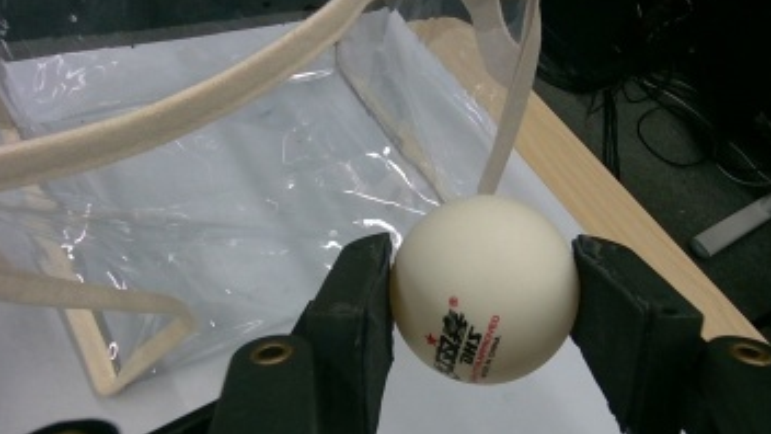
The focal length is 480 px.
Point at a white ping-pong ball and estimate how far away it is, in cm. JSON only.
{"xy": [485, 283], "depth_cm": 7.3}
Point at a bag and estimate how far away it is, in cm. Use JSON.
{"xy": [206, 152], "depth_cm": 34.1}
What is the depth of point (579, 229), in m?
0.388
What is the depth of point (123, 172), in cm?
31.6
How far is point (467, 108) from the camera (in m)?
0.437
